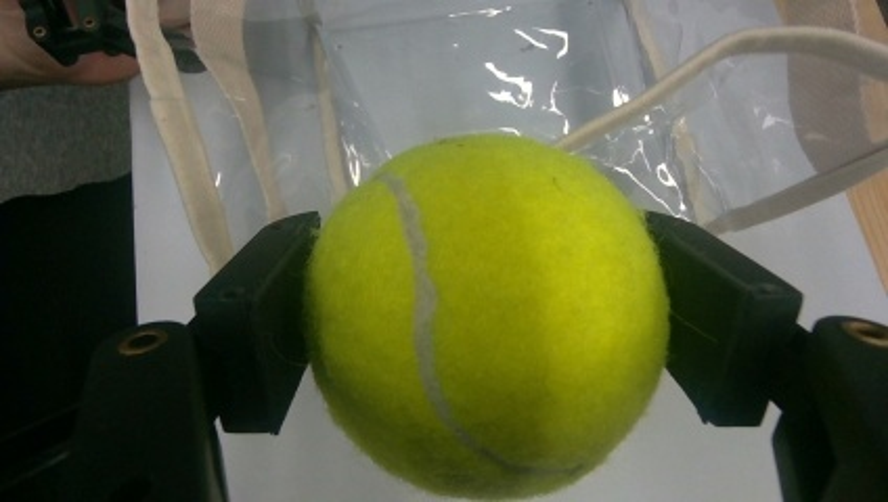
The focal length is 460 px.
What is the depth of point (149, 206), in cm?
32.2
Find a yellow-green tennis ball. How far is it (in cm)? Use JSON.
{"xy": [489, 308], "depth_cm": 6.8}
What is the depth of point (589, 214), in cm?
7.6
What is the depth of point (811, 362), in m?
0.064
